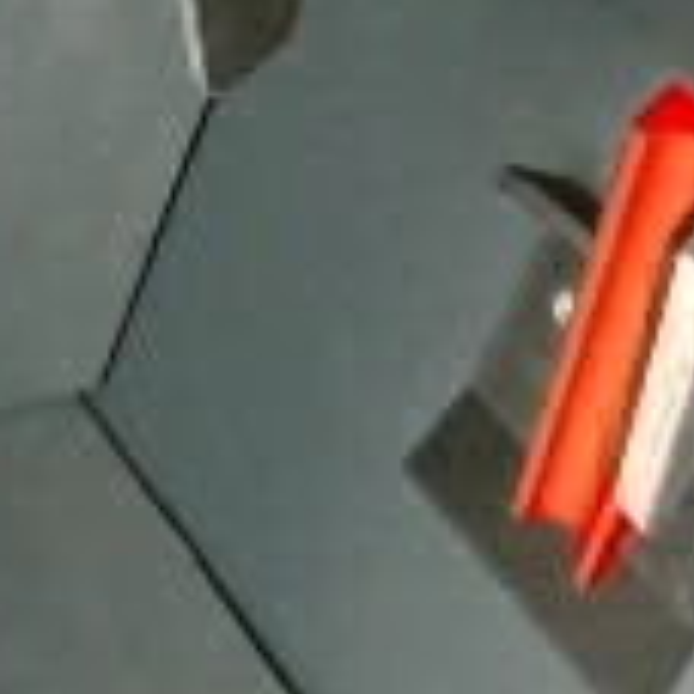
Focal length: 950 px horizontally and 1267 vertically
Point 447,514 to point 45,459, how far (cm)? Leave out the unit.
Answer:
24.5
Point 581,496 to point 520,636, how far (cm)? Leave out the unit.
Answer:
6.9
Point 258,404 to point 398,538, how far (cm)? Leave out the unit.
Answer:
8.9
